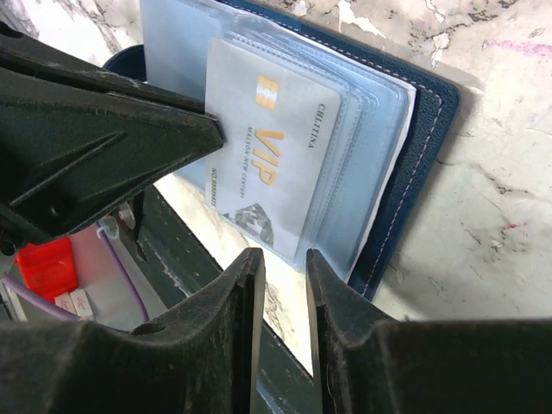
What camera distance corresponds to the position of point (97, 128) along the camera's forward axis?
0.14 meters

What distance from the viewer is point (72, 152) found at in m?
0.14

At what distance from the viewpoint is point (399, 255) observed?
0.446 ft

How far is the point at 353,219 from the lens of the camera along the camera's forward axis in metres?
0.14

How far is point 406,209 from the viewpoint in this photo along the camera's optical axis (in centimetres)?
12.1

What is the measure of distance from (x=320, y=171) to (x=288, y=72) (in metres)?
0.04

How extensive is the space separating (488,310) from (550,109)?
6.4 centimetres

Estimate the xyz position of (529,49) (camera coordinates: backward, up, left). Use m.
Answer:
(-0.086, 0.038, -0.061)

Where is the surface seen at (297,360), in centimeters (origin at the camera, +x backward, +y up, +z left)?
(-21.9, -9.1, -1.3)

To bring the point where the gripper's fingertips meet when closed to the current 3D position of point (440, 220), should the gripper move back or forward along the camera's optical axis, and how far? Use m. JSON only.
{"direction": "back", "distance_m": 0.031}

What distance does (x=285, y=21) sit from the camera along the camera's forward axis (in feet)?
0.45

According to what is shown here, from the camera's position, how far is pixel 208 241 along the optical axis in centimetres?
25.5

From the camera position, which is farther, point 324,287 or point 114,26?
point 114,26

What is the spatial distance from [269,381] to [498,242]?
0.20 metres

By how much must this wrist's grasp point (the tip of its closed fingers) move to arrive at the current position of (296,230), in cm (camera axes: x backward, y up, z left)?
(-1.2, 0.9, -0.6)

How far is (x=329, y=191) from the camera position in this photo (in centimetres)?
13.9

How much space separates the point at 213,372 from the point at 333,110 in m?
0.09

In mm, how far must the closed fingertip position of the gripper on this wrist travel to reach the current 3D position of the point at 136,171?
69

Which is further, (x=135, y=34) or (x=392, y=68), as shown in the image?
(x=135, y=34)

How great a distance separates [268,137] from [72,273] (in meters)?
0.70

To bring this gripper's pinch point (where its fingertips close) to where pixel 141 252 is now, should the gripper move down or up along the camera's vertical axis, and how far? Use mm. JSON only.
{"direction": "down", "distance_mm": 23}

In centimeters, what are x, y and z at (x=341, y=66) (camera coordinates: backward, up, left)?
(-11.8, 4.5, -2.1)

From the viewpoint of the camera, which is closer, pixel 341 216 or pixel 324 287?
pixel 324 287

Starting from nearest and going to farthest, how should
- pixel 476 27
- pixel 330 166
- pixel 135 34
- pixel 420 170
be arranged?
pixel 476 27
pixel 420 170
pixel 330 166
pixel 135 34

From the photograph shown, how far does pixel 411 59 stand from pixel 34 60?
126 millimetres

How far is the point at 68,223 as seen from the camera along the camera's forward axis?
15.7 cm

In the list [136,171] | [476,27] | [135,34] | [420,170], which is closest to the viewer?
[476,27]
